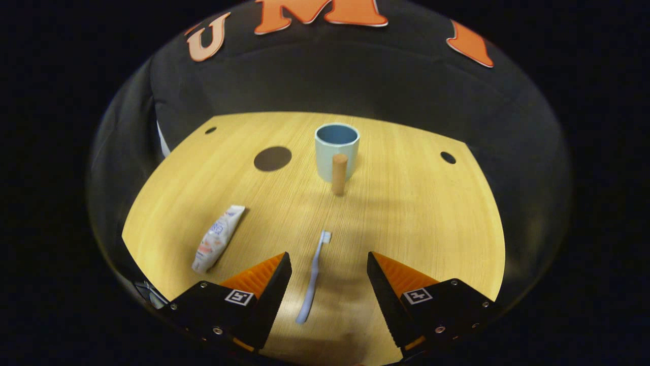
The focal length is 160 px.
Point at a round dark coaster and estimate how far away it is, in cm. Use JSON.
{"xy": [272, 159], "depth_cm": 37.8}
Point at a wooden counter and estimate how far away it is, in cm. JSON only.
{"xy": [417, 214], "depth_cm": 26.8}
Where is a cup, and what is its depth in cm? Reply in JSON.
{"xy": [335, 149], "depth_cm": 25.7}
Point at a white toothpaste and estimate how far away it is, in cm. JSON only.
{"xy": [218, 245], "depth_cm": 20.6}
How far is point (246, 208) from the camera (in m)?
0.281
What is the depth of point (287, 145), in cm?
41.5
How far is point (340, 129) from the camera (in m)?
0.300
